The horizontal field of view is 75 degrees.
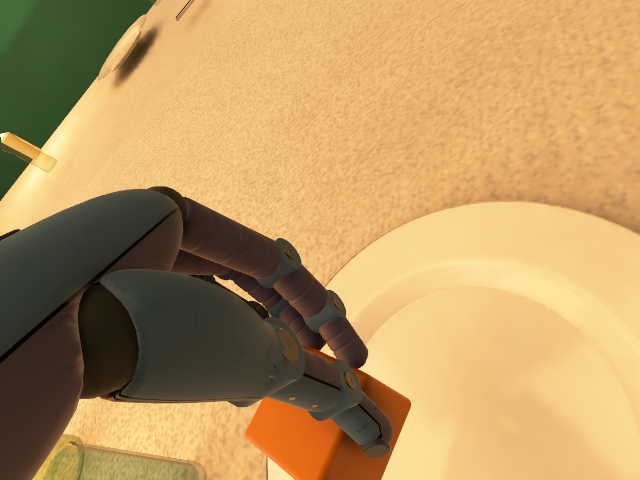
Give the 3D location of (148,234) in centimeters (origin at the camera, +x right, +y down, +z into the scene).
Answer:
(-4.3, -0.1, 10.4)

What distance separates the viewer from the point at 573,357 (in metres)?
0.238

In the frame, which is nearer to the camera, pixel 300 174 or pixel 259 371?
pixel 259 371

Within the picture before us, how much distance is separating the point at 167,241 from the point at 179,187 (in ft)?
2.109

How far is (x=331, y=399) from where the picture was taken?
5.65 inches

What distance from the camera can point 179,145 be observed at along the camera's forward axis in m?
0.804

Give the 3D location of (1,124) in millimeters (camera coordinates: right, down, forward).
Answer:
(-1862, -675, 2436)

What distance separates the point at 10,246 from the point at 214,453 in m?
0.369

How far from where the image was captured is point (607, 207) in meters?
0.266

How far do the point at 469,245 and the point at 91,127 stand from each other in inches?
58.03

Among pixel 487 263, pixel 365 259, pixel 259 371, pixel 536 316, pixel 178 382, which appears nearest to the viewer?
pixel 178 382

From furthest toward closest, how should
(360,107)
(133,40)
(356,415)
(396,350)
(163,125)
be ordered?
(133,40) > (163,125) > (360,107) > (396,350) > (356,415)

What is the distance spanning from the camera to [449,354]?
28.4 centimetres

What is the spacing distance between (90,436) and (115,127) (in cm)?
92.1

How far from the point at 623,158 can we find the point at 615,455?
0.595ft

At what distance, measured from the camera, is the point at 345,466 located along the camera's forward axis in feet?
0.551

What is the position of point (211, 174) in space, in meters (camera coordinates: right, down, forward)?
(-0.171, -0.103, 0.657)

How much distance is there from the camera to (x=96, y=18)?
2.267 m

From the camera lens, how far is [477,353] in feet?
0.893

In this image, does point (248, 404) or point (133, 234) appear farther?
point (248, 404)

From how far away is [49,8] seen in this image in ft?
7.138

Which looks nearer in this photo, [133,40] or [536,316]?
[536,316]

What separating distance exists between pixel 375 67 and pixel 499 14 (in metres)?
0.144
